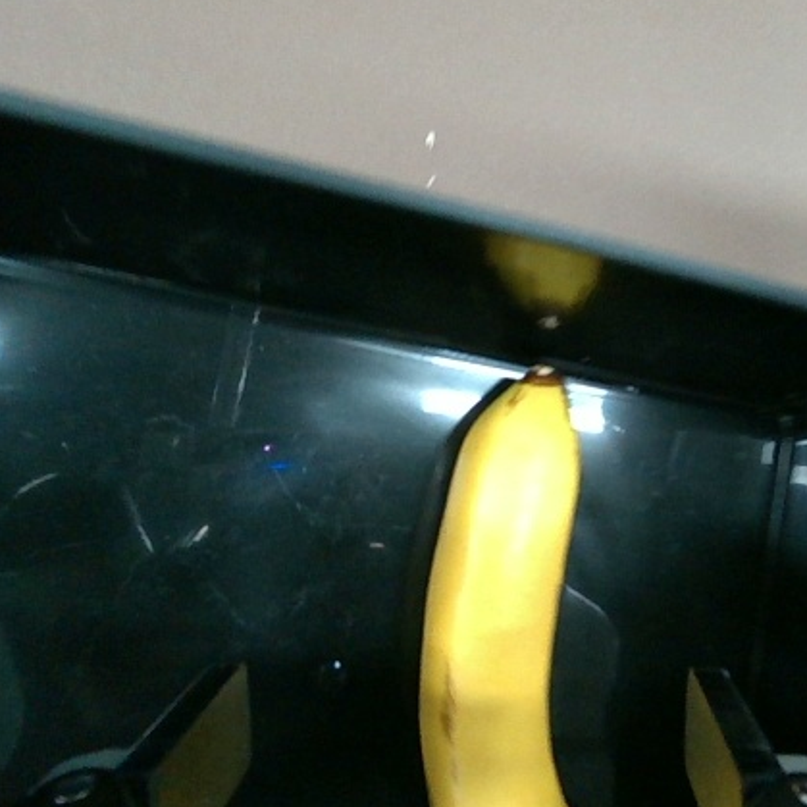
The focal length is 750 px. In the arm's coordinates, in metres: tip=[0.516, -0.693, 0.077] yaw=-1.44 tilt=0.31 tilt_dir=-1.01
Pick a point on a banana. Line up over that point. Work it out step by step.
Banana: at (499, 634)
Spot straight below the gripper: (434, 662)
Gap right in the image ≈ 0.017 m
Gap up in the image ≈ 0.008 m
Image right, in the arm's axes = (cos(yaw), sin(yaw)) = (cos(-1.44), sin(-1.44)) = (0.130, -0.991)
Image up, in the arm's axes = (-sin(yaw), cos(yaw)) = (0.991, 0.130)
Move = gap right × image right + gap up × image up = 0.017 × (0.130, -0.991) + 0.008 × (0.991, 0.130) = (0.010, -0.016) m
New position = tip + move = (0.516, -0.693) + (0.010, -0.016) = (0.526, -0.709) m
Length of the move = √(0.010² + (-0.016)²) = 0.019 m
Lined up to begin with (within 0.02 m)? 0.019 < 0.02, so yes
